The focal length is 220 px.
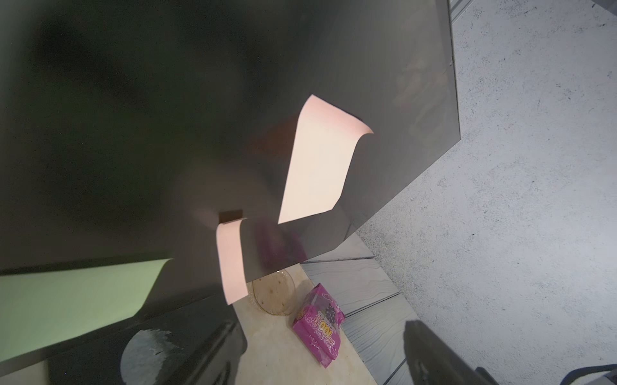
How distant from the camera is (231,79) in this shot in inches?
3.38

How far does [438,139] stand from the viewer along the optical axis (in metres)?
0.315

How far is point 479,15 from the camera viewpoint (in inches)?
21.17

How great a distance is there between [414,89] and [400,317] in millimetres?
667

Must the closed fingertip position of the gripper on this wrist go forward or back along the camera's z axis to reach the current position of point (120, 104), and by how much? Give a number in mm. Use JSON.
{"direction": "back", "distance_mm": 23}

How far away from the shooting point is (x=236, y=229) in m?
0.177

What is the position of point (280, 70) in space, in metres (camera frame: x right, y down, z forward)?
(-0.014, -0.053, 0.094)

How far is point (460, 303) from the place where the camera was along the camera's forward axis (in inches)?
22.91

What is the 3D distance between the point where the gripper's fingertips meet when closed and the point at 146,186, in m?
0.098

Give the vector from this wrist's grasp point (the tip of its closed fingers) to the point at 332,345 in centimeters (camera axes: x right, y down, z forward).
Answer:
(4.8, 29.0, 44.1)

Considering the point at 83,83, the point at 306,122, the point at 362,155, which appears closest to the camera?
the point at 83,83

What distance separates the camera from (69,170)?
0.079 metres

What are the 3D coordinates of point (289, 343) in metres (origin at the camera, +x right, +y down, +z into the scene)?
(-0.057, 0.325, 0.520)

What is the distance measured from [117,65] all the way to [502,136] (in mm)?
702

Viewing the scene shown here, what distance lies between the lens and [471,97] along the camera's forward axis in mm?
550

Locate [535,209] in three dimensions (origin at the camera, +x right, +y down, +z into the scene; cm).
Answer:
(52.0, 2.0, 50.3)

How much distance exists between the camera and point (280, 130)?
12.2 centimetres

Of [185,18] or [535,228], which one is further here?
[535,228]

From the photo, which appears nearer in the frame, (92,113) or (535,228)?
(92,113)

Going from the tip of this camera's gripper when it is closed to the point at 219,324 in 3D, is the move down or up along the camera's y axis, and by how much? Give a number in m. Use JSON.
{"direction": "down", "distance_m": 0.178}

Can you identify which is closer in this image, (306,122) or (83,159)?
(83,159)

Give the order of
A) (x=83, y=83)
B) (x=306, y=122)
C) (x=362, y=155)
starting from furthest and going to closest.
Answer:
(x=362, y=155)
(x=306, y=122)
(x=83, y=83)

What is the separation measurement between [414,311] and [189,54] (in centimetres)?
75.0

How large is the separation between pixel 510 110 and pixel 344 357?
0.741 m

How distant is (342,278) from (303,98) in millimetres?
697

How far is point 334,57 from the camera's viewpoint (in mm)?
105

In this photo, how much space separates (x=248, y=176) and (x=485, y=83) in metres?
0.668
